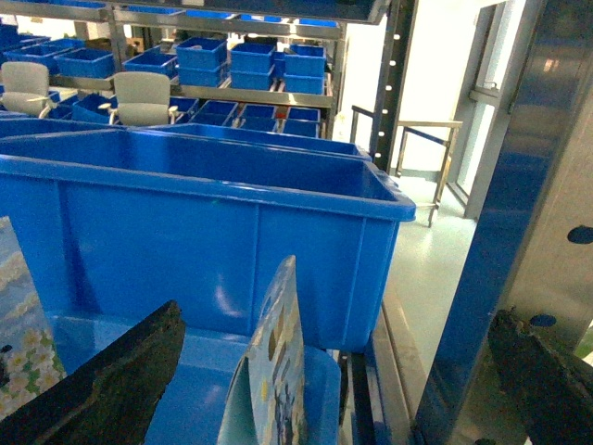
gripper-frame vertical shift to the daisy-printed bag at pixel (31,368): Down by 17.6 cm
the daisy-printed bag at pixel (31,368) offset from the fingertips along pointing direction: 12.1 cm
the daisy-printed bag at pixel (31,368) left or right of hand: Left
